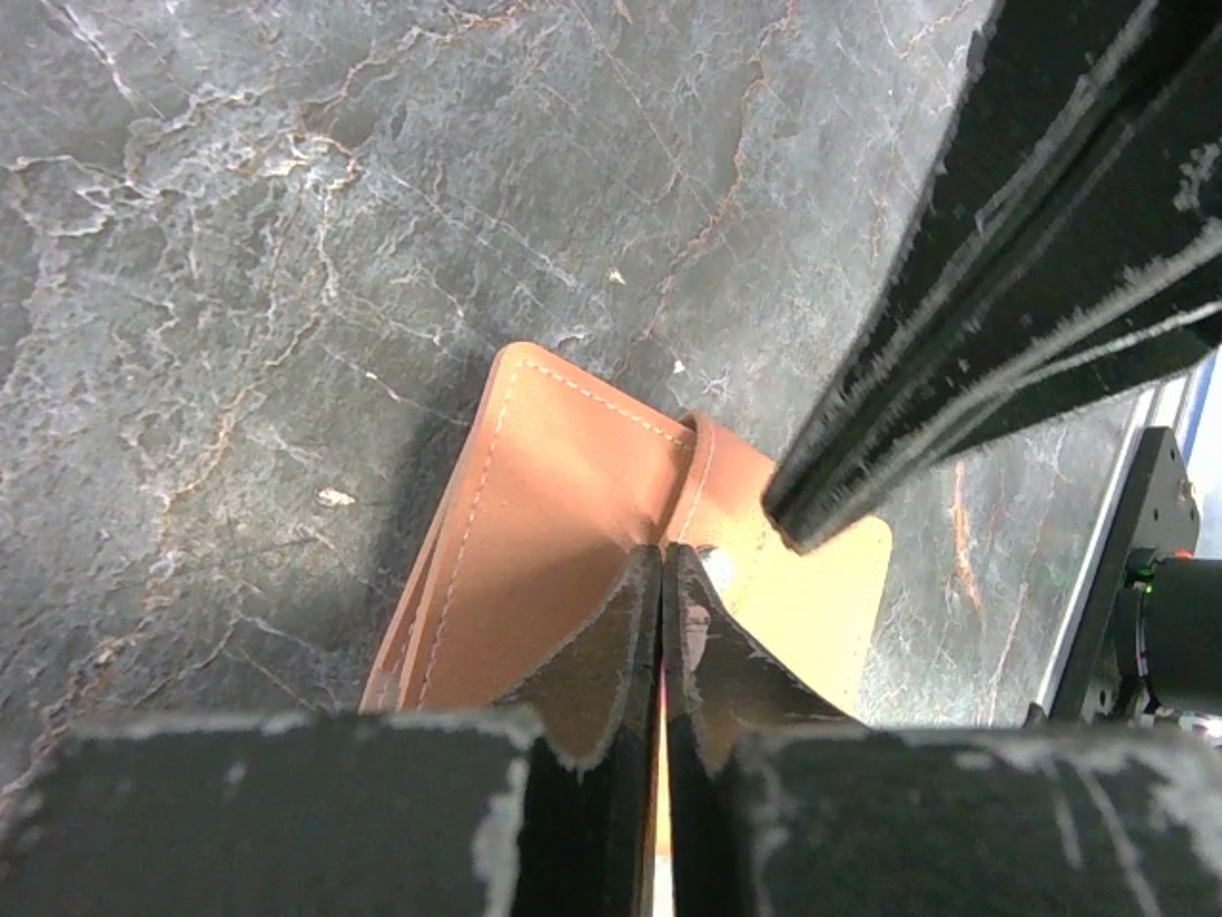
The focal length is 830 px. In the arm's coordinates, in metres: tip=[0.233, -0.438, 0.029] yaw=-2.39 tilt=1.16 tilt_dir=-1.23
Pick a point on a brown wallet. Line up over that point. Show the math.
Brown wallet: pixel (589, 478)
Going straight down, the gripper lands at: (598, 564)
Offset right in the picture ~ -0.015 m
Offset up in the picture ~ 0.015 m
Picture right, in the arm's axes = (cos(yaw), sin(yaw)) = (cos(-2.39), sin(-2.39)) = (-0.731, -0.683)
Picture up, in the arm's axes = (-sin(yaw), cos(yaw)) = (0.683, -0.731)
Move = offset right * picture right + offset up * picture up = -0.015 * (-0.731, -0.683) + 0.015 * (0.683, -0.731) = (0.021, -0.001) m
Goal = tip + move = (0.233, -0.438) + (0.021, -0.001) = (0.254, -0.439) m
Distance to move = sqrt(0.021**2 + (-0.001)**2) = 0.021 m
Lined up to begin with (within 0.02 m)? 0.021 >= 0.02, so no
